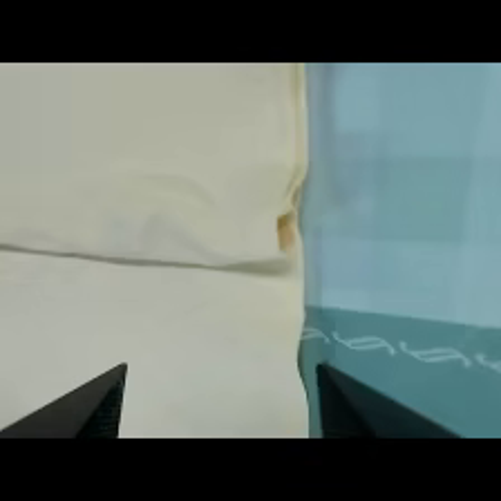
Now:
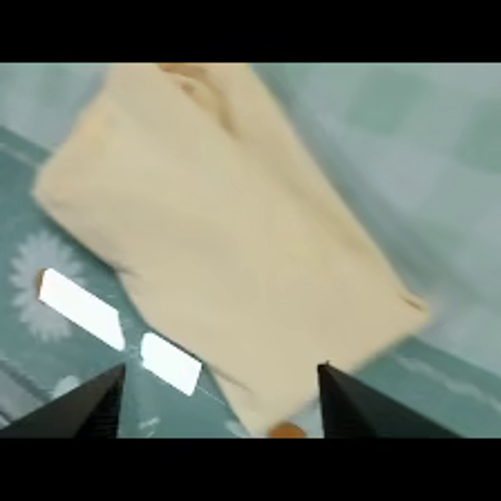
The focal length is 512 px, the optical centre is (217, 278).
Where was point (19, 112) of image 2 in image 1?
out of view
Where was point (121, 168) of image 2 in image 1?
out of view
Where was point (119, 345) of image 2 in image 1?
out of view
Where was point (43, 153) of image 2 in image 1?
out of view
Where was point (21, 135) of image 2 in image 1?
out of view
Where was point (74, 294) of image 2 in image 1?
out of view
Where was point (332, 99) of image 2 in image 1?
out of view
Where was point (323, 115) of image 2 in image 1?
out of view
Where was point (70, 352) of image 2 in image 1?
out of view
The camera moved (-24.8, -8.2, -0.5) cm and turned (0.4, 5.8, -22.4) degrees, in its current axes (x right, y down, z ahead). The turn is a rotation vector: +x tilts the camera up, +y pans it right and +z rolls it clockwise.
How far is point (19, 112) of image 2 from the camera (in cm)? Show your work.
In image 1: out of view, so can't triangulate
Depth by eye ~ 52.9 cm
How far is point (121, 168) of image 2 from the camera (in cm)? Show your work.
In image 1: out of view, so can't triangulate
Depth by eye ~ 47.1 cm
